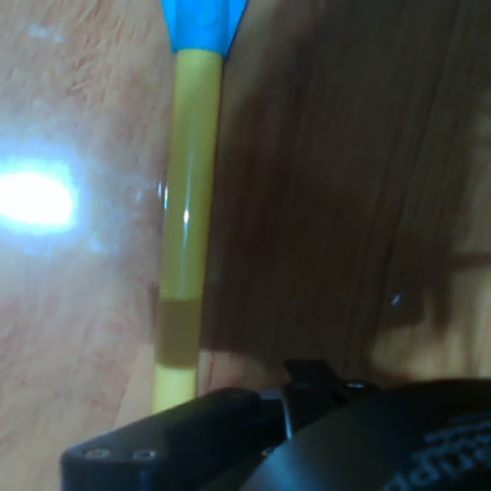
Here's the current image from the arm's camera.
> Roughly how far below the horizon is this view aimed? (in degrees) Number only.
76
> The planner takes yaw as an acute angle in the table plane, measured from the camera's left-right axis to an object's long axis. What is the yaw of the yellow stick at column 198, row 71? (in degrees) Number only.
85
